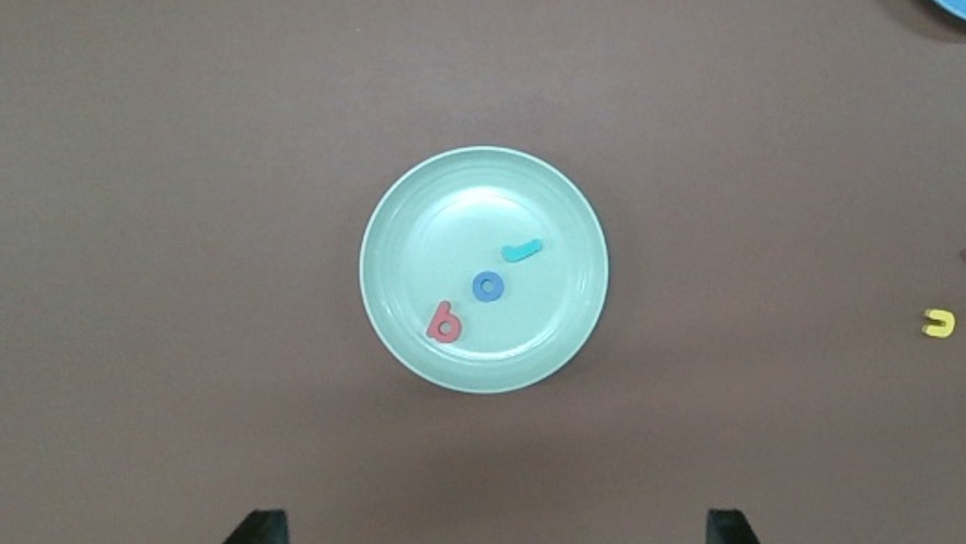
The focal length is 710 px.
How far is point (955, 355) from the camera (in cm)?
62.2
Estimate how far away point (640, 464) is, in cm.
61.1
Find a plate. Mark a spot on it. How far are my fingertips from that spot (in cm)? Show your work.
Where the fingertips would meet: pixel (500, 525), depth ≈ 16.4 cm
Plate: pixel (484, 251), depth ≈ 58.3 cm
Ahead = object depth − fingertip depth = 58.3 − 16.4 = 41.9 cm
Right of the fingertips ≈ -3.9 cm
Down from the fingertips ≈ -6.8 cm
Straight-line distance = √(ahead² + right² + down²) = √(41.9² + (-3.9)² + (-6.8)²) = 42.6 cm
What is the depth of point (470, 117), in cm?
57.9
